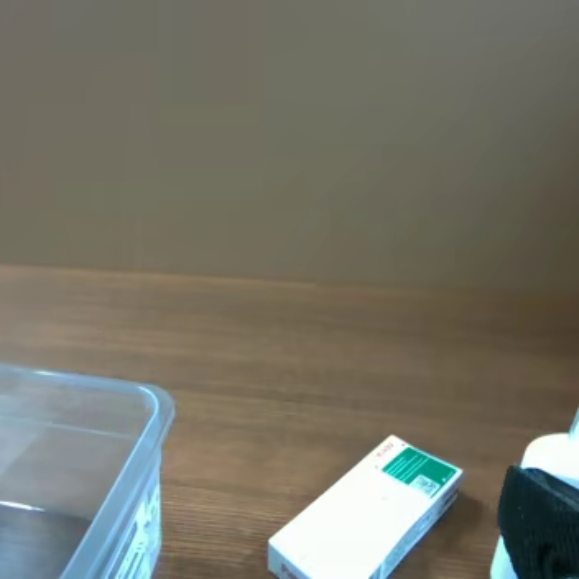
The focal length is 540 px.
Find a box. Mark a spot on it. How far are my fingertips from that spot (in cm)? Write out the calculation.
Where the fingertips would meet: at (256, 490), depth ≈ 9.5 cm
Box: at (338, 550), depth ≈ 27.2 cm
Forward = object depth - fingertip depth = 27.2 - 9.5 = 17.7 cm
Right of the fingertips ≈ 4.1 cm
Down from the fingertips ≈ 9.6 cm
Straight-line distance = sqrt(forward^2 + right^2 + down^2) = sqrt(17.7^2 + 4.1^2 + 9.6^2) = 20.5 cm
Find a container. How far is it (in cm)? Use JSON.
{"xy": [60, 430], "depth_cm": 30.5}
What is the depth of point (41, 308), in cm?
57.0
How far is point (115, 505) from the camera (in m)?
0.201
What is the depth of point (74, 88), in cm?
57.1
